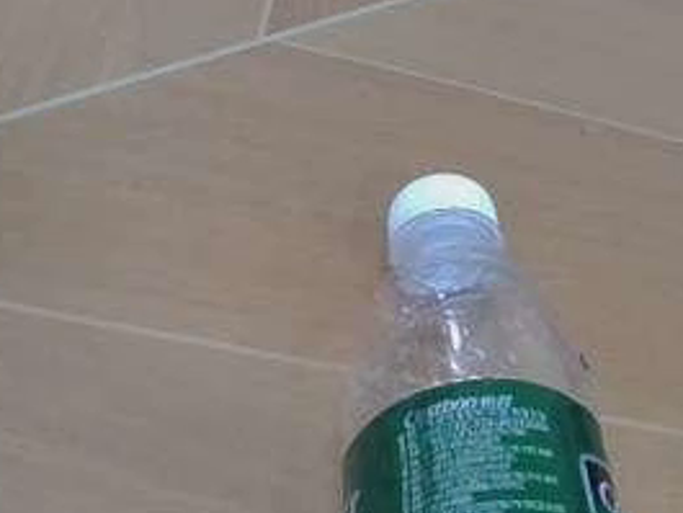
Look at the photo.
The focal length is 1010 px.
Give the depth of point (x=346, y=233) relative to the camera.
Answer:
12.4 inches
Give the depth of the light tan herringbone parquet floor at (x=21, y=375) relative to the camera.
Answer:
10.4 inches
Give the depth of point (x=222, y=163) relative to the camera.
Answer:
12.8 inches
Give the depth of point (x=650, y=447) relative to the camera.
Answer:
11.0 inches
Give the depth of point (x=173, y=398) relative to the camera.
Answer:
10.5 inches
